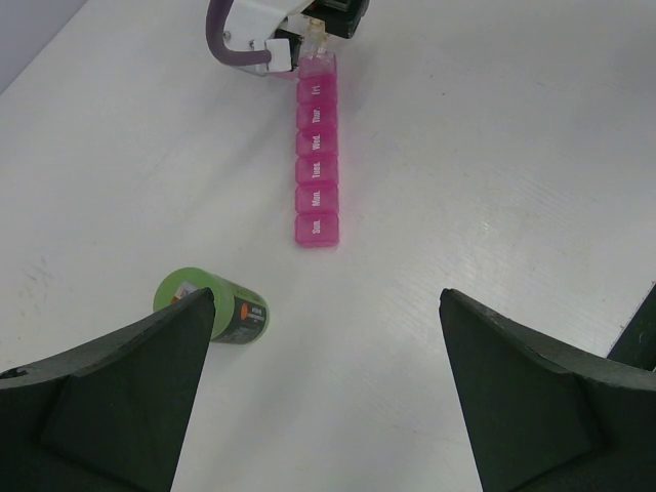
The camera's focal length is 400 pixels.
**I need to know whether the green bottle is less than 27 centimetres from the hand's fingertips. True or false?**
True

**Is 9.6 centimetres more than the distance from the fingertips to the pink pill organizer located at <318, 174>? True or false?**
False

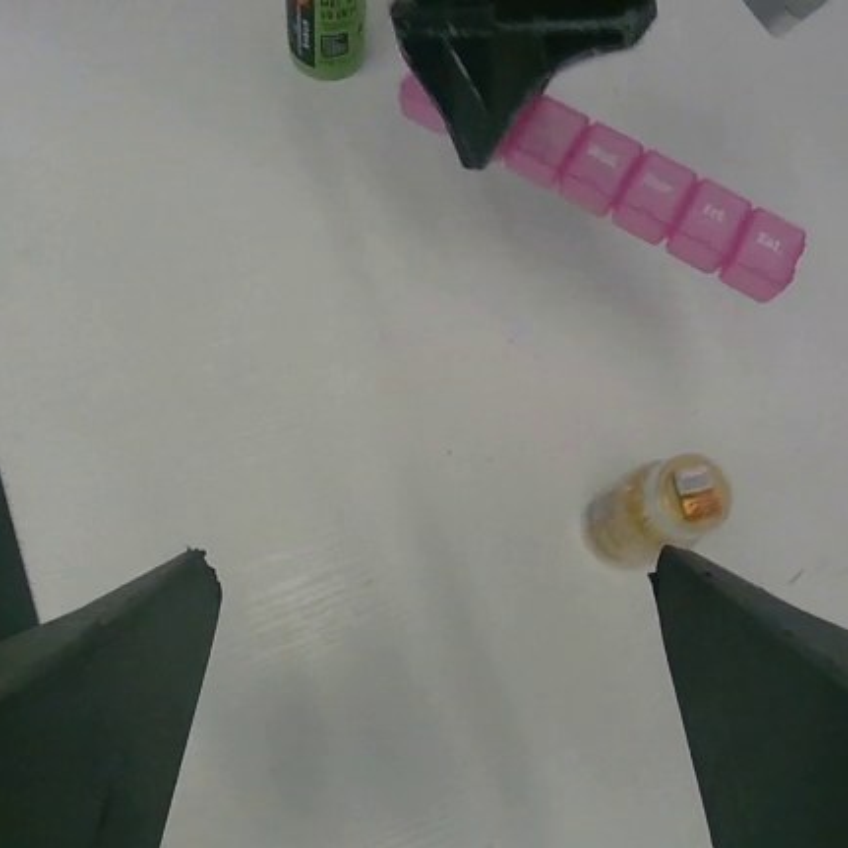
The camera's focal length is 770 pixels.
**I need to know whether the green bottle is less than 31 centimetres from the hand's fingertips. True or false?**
False

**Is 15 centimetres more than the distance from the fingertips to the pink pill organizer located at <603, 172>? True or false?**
False

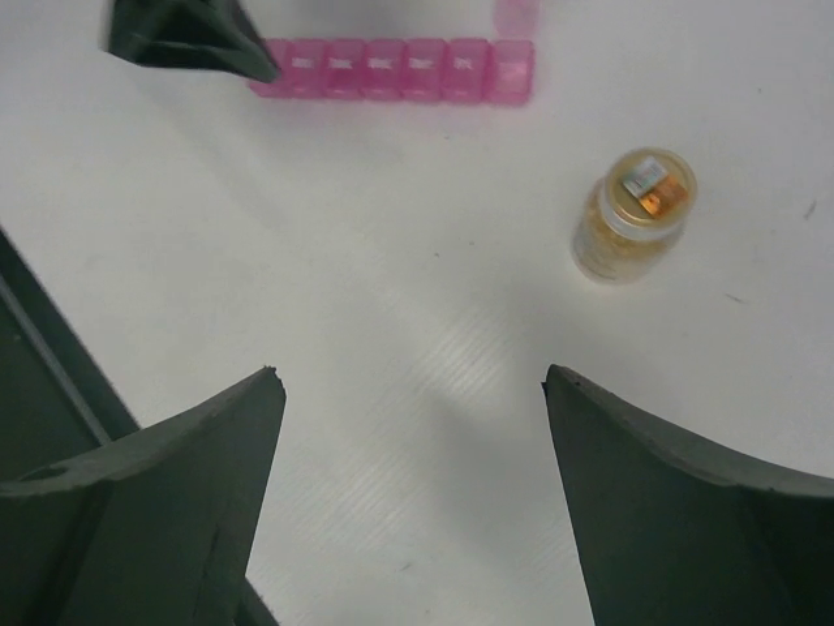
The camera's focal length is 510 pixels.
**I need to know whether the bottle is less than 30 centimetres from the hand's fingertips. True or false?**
True

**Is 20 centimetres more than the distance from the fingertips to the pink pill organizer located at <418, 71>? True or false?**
False

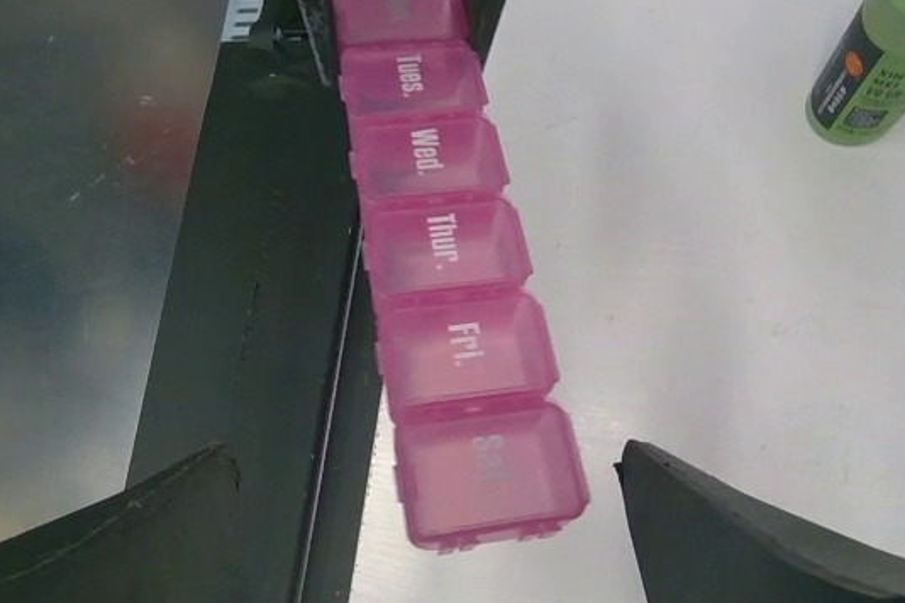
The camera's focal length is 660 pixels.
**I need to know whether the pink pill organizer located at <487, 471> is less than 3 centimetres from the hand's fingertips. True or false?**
True

